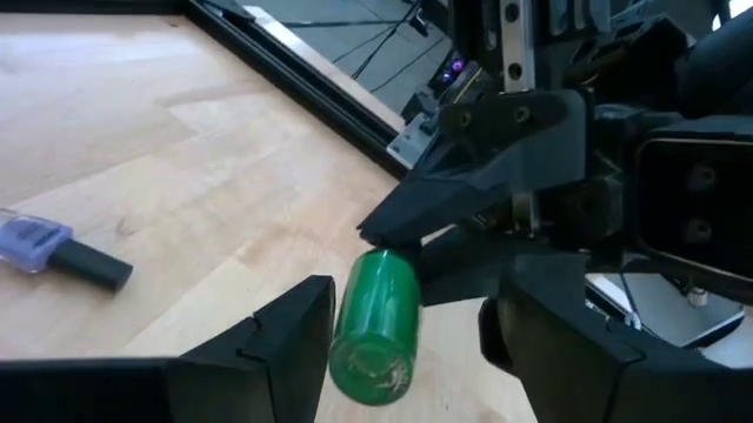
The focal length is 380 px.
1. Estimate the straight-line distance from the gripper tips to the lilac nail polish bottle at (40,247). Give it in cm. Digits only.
17.9
